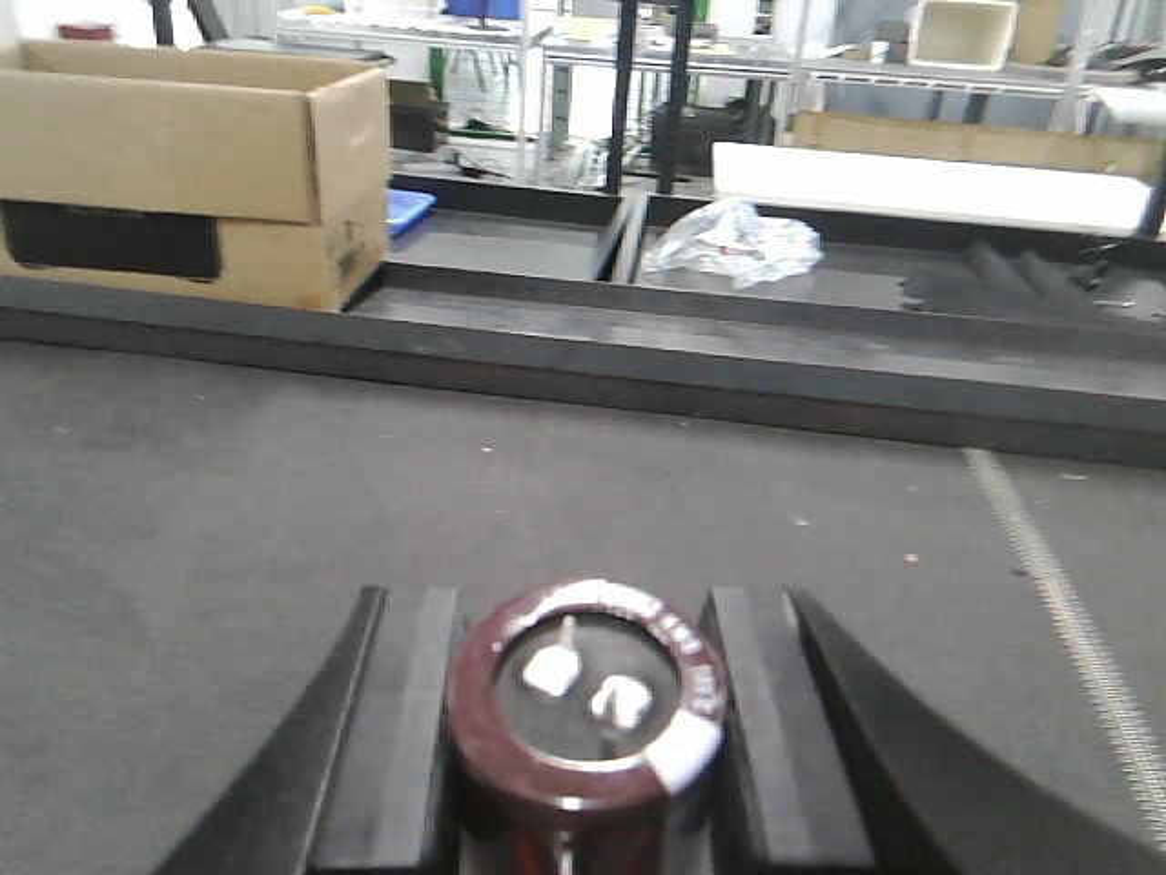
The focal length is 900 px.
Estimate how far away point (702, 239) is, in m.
1.661
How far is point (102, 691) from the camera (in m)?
0.590
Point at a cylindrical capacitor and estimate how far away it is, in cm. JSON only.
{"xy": [589, 704], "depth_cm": 9.4}
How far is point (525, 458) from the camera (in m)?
0.872
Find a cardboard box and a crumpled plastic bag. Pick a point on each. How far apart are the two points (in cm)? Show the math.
Cardboard box: pixel (183, 155), depth ≈ 93.3 cm
Crumpled plastic bag: pixel (731, 239), depth ≈ 164.6 cm
Offset across the image ≈ 68.8 cm
Depth offset = 164.6 - 93.3 = 71.3 cm
Straight-line distance = sqrt(offset across the image^2 + depth offset^2) = sqrt(68.8^2 + 71.3^2) = 99.1 cm
